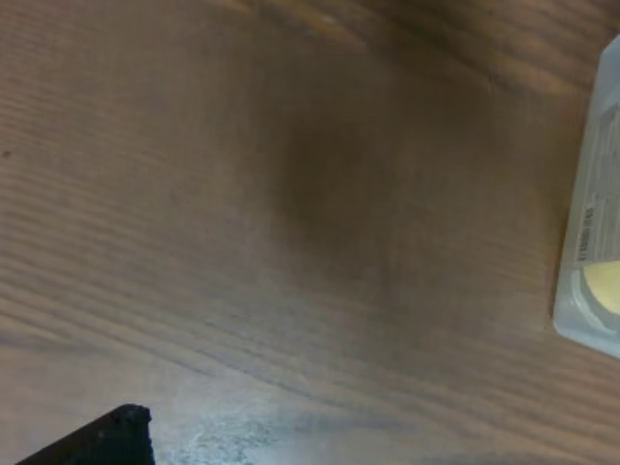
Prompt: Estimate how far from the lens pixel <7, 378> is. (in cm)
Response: Approximately 27.4cm

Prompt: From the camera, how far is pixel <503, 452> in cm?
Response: Approximately 26.9cm

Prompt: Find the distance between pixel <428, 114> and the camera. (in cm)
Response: Approximately 28.7cm

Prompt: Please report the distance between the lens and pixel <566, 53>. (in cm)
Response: Approximately 29.0cm

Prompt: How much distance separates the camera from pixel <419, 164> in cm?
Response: Approximately 28.4cm

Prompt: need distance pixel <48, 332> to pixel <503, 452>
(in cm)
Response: Approximately 22.9cm

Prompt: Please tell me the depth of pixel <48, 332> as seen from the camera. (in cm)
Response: Approximately 27.6cm

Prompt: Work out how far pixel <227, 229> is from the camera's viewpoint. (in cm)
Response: Approximately 28.1cm

